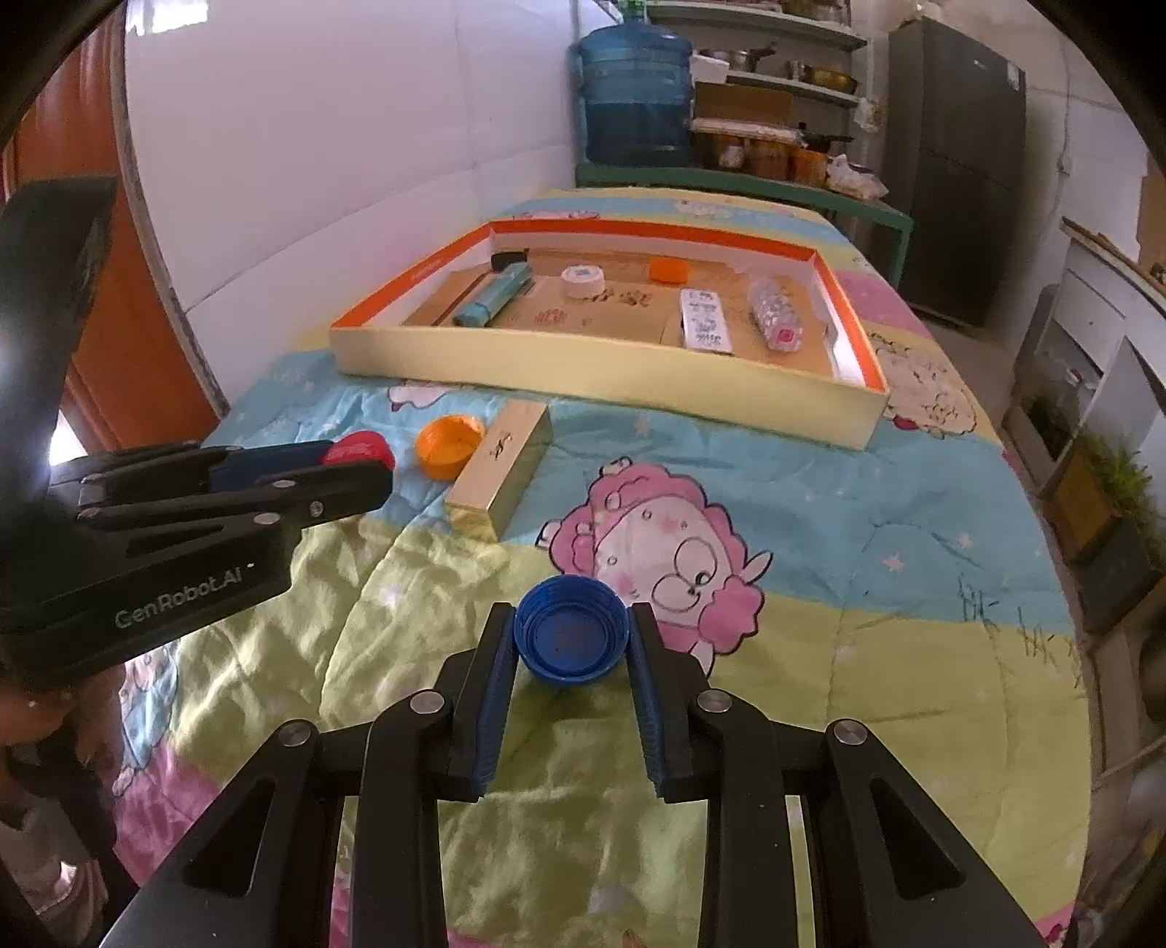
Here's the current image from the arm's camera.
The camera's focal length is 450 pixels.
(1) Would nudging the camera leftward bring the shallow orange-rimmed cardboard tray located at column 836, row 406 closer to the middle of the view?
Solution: no
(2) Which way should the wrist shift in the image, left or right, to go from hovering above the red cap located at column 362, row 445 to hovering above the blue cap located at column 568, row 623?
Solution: right
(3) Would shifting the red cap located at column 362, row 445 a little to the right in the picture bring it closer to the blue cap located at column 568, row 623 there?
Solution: yes
